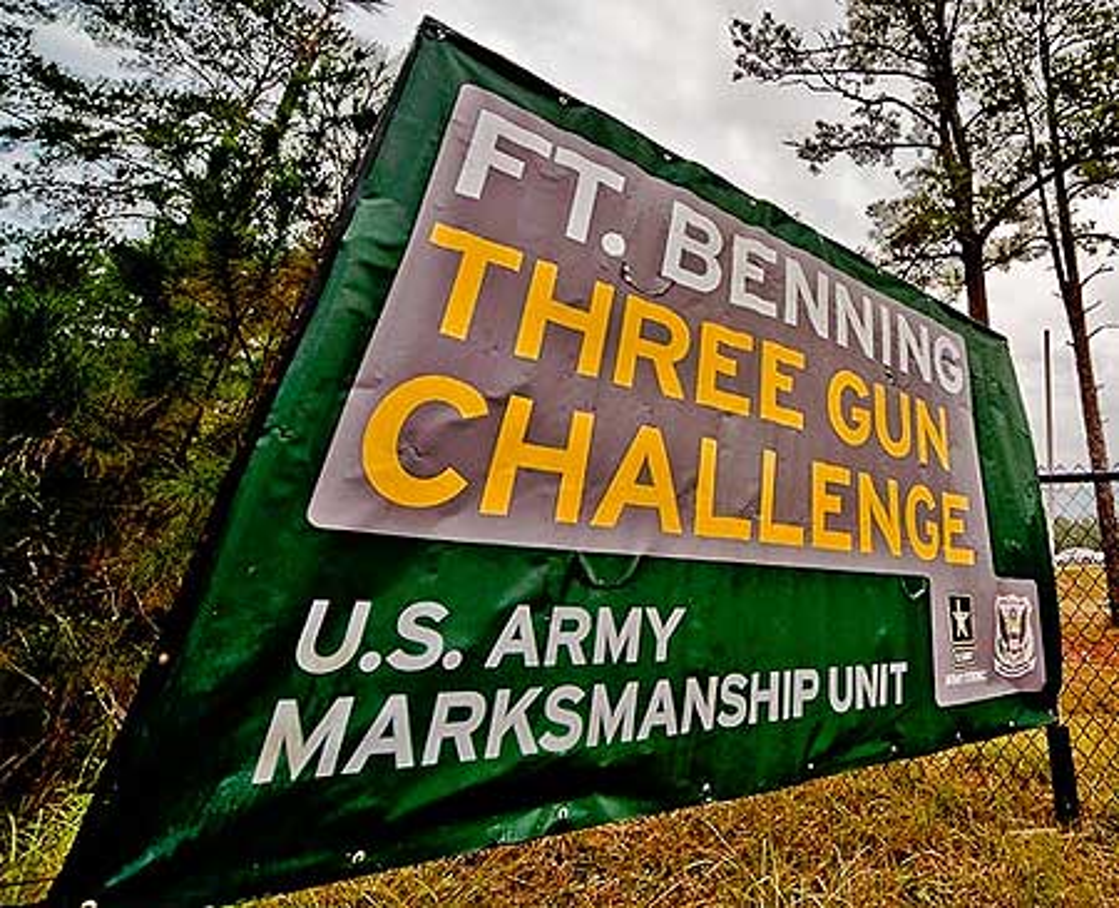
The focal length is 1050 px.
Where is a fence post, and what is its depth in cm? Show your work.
Location: (1063, 774)
Opposite edges: (1055, 722), (1068, 824)
Span in pixels = √((1068 − 1055)² + (824 − 722)²) = 103 px
True span ≈ 45.0 cm
Distance from the camera = focal length × true span / span in pixels = 1050 × 45.0 / 103 = 458.7 cm
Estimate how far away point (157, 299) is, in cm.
376.8
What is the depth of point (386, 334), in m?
3.171
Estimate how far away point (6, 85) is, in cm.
381.1
